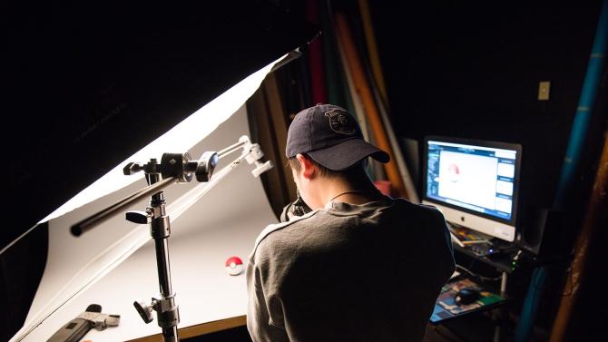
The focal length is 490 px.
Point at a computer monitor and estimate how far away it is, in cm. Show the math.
Position in the image: (474, 183)
Endpoints: (425, 140), (515, 220)
Span in pixels = √((515 − 425)² + (220 − 140)²) = 120 px
True span ≈ 46.9 cm
Depth = focal length × true span / span in pixels = 490 × 46.9 / 120 = 191.5 cm
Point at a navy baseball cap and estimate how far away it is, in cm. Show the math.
Position in the image: (329, 138)
Endpoints: (289, 125), (389, 157)
Span in pixels = √((389 − 289)² + (157 − 125)²) = 105 px
True span ≈ 25.5 cm
Depth = focal length × true span / span in pixels = 490 × 25.5 / 105 = 119.0 cm
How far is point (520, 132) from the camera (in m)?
2.288
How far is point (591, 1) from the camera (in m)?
1.930
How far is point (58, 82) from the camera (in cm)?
62.7
